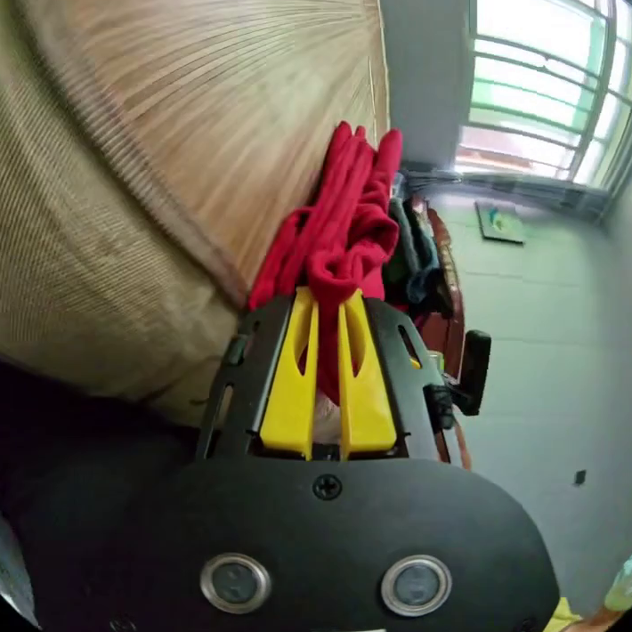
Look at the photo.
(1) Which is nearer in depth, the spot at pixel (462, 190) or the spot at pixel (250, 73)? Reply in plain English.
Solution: The nearer one is the spot at pixel (250, 73).
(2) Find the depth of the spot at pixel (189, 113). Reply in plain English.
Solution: Around 0.10 meters.
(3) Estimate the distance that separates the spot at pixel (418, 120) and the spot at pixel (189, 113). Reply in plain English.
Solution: Approximately 2.58 meters.
